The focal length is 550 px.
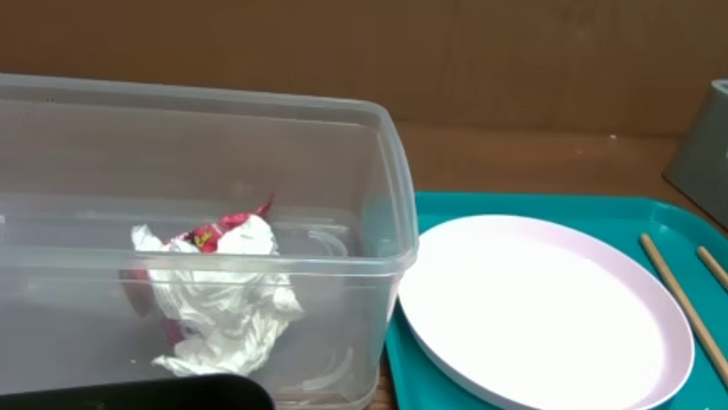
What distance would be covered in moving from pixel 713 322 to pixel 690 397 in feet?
0.287

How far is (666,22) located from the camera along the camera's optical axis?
0.589 meters

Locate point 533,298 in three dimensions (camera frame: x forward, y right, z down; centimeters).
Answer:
(36.7, 11.6, 6.4)

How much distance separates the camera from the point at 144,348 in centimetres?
24.6

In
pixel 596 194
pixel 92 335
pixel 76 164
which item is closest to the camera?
pixel 92 335

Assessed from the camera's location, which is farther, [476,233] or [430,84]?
[430,84]

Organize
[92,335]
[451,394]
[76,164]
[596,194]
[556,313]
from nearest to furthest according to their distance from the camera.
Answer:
1. [92,335]
2. [451,394]
3. [556,313]
4. [76,164]
5. [596,194]

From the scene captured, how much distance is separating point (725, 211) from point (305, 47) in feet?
1.441

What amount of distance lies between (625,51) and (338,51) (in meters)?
0.315

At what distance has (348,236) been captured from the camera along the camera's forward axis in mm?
401

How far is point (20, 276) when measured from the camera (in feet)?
0.714

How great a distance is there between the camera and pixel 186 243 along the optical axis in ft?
0.987

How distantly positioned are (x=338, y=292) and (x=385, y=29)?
40.8 centimetres

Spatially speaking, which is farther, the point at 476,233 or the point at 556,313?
the point at 476,233

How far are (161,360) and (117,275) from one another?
5.5 centimetres

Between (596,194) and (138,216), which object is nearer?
(138,216)

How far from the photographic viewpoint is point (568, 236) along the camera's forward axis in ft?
1.343

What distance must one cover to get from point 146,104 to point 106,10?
251mm

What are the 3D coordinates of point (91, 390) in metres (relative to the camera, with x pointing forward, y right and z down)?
(0.228, -0.116, 0.079)

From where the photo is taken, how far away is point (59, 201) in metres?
0.397

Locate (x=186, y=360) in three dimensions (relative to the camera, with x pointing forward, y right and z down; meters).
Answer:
(0.251, -0.083, 0.073)

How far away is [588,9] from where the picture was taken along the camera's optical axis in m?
0.576

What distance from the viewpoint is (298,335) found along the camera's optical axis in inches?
9.66
